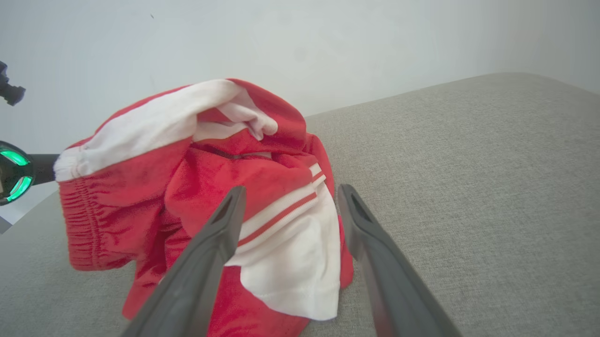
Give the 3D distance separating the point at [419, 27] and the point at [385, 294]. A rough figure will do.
about 23 in
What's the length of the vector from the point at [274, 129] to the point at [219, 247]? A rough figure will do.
about 5 in
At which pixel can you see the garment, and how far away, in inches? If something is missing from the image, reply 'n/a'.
[290, 262], 6 in
